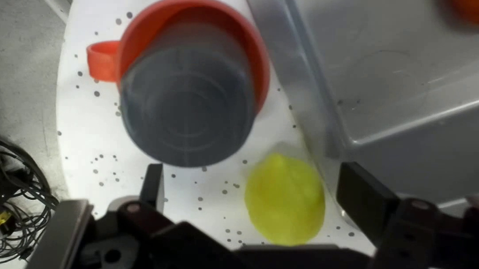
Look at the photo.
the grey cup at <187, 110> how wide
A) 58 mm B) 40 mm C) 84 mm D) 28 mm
B
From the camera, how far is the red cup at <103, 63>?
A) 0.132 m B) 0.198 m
A
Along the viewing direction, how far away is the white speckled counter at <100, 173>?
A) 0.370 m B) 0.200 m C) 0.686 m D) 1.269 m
B
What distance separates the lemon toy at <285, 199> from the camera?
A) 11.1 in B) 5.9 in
B
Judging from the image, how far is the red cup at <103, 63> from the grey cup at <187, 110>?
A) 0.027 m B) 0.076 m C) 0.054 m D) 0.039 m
C
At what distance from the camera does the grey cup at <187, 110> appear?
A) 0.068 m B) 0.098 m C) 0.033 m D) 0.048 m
B
